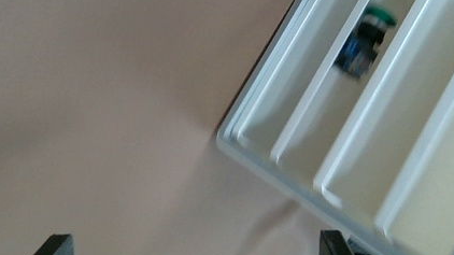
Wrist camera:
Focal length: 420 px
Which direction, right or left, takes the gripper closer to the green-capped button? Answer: right
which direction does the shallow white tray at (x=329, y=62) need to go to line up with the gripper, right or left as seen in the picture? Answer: left
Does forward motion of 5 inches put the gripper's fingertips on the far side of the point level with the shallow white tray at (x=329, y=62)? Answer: no
